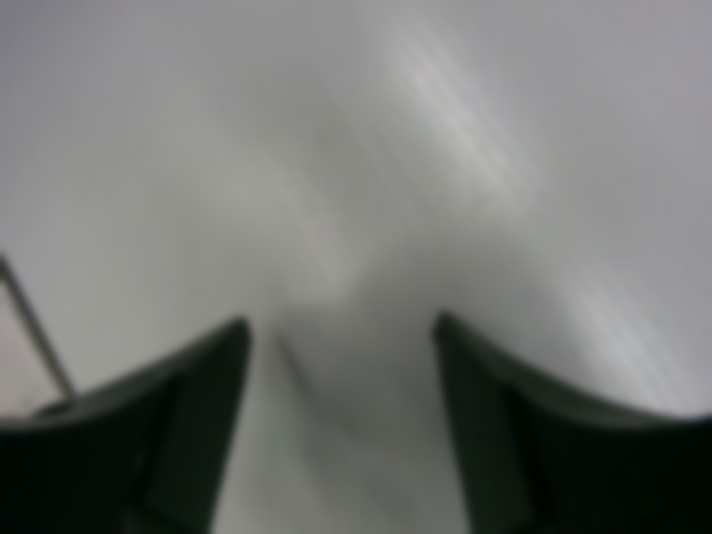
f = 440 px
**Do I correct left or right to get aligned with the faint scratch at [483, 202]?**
Confirmed: right.

